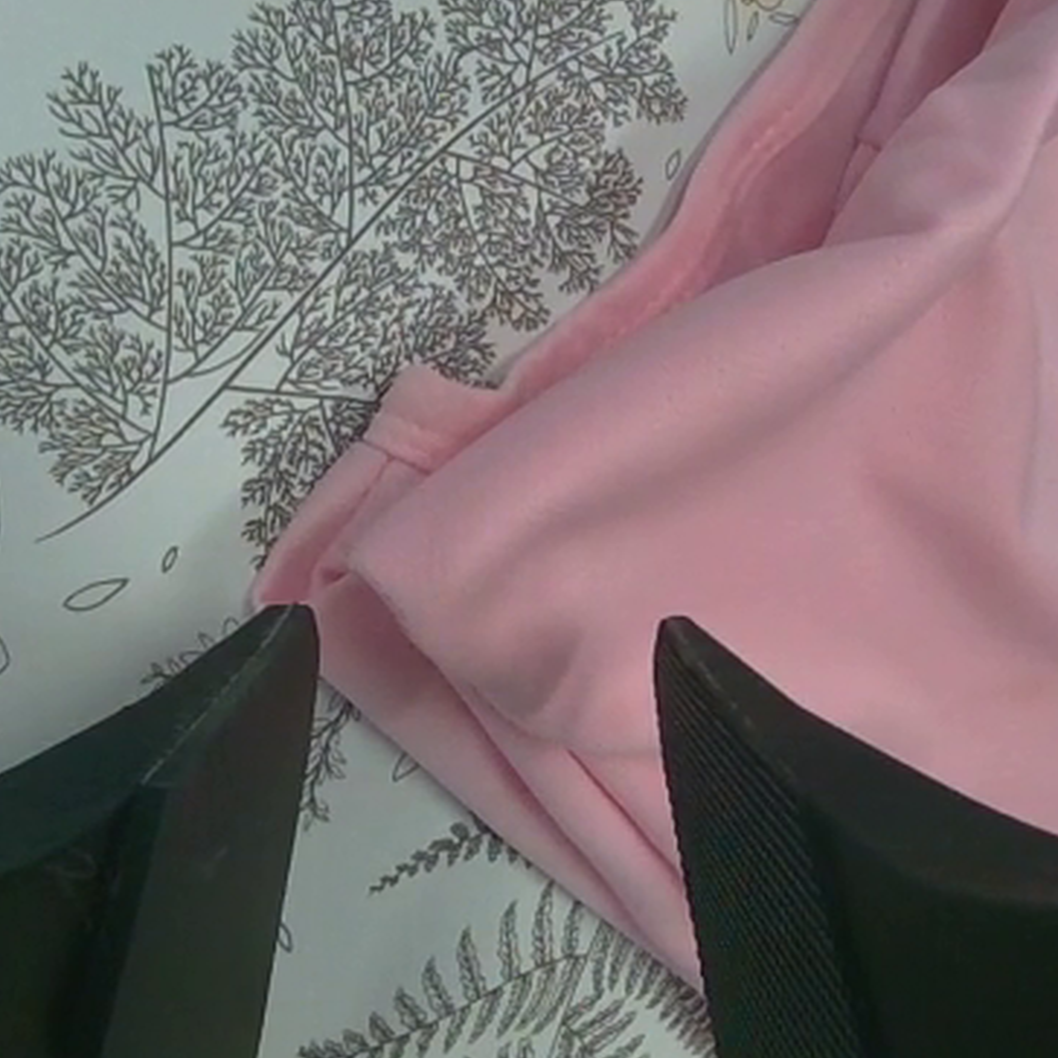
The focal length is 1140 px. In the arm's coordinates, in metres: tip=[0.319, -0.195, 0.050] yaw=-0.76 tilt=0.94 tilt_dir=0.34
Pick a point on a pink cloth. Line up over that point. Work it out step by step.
Pink cloth: at (957, 408)
Going straight down, the gripper lands at: (475, 636)
Error right in the image ≈ 0.093 m
Error up in the image ≈ 0.030 m
Image right, in the arm's axes = (cos(yaw), sin(yaw)) = (cos(-0.76), sin(-0.76)) = (0.725, -0.689)
Image up, in the arm's axes = (-sin(yaw), cos(yaw)) = (0.689, 0.725)
Move = error right × image right + error up × image up = 0.093 × (0.725, -0.689) + 0.030 × (0.689, 0.725) = (0.088, -0.042) m
Goal = tip + move = (0.319, -0.195) + (0.088, -0.042) = (0.407, -0.237) m
Distance to move = √(0.088² + (-0.042)²) = 0.098 m
Already lined up (within 0.02 m)? 0.098 ≥ 0.02, so no
